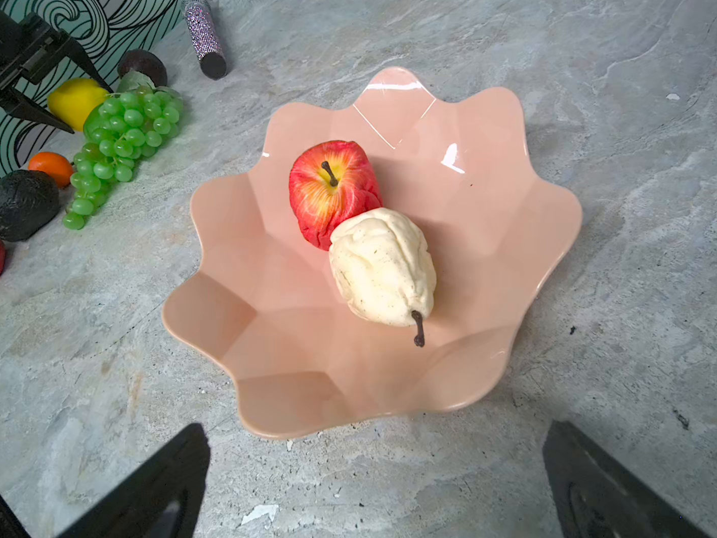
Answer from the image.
A bar sliding in from the right side of the image would reach which one last, the red apple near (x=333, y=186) or the yellow lemon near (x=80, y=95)?

the yellow lemon

If depth keying removed only the more distant of the red apple and the yellow lemon, would the yellow lemon disappear from the picture?

yes

If a text caption were centered exactly between the yellow lemon and the red apple, on which side of the caption would the yellow lemon be: left or right?

left

Which direction should the red apple be pushed, toward the camera or away from the camera, so it ends up the same distance from the lens as the yellow lemon?

away from the camera

